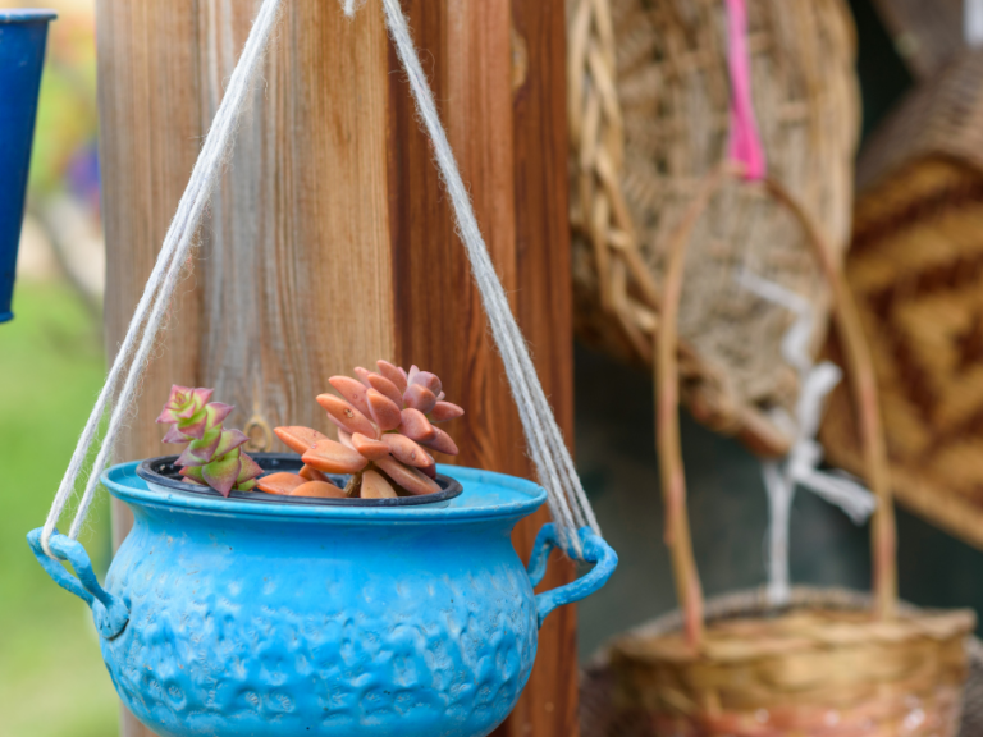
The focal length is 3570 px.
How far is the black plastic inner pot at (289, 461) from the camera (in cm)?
134.2
